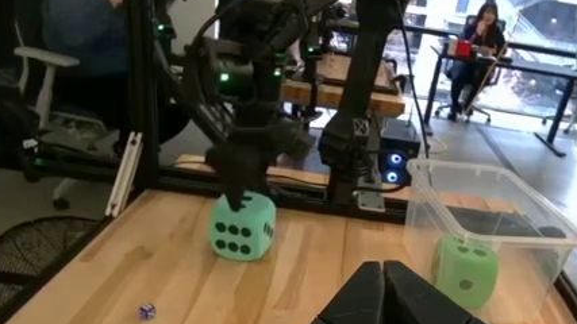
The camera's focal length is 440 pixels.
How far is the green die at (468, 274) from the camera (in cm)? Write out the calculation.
Actual size ≈ 8.1 cm
Opposite edges: (433, 265), (495, 282)
Size in the image = √((495 - 433)² + (282 - 265)²) = 64 px
Distance = focal length · actual size / size in the image = 440 · 8.1 / 64 = 55.7 cm
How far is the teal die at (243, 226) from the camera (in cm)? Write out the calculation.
Actual size ≈ 9.4 cm
Opposite edges: (210, 226), (274, 226)
Size in the image = 274 - 210 = 64 px
Distance = focal length · actual size / size in the image = 440 · 9.4 / 64 = 64.6 cm
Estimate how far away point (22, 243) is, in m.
1.151
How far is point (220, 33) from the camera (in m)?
0.557
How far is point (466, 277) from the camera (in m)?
0.560
